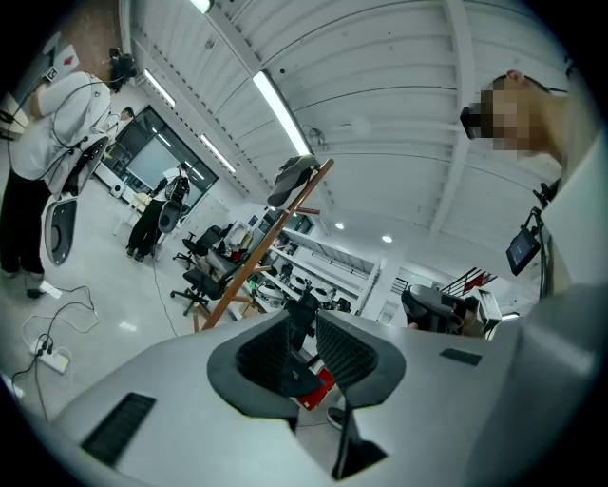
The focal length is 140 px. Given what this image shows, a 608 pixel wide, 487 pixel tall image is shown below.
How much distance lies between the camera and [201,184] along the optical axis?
4025 mm

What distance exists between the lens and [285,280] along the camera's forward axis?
7.989 ft

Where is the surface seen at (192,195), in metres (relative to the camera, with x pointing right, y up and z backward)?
(-3.599, 1.532, -3.912)

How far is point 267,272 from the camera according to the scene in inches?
96.59

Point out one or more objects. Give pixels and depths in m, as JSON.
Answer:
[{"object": "stand", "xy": [255, 254], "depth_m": 0.473}, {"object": "garment", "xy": [292, 176], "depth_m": 0.495}]

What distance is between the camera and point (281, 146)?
2226mm

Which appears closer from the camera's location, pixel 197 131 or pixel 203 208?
pixel 197 131

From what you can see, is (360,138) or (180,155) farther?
(180,155)

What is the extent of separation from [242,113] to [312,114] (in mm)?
1373

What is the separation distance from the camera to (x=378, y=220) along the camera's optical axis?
8.408 ft

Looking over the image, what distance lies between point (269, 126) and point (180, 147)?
12.214ft

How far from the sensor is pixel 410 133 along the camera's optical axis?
1036 mm

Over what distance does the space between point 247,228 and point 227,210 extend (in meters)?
1.114

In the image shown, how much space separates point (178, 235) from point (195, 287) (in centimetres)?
315.6

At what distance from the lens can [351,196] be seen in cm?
242.8

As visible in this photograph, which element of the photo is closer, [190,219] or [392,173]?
[392,173]

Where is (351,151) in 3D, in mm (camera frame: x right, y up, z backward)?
(649, 1189, -1651)

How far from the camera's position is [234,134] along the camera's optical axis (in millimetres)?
2490
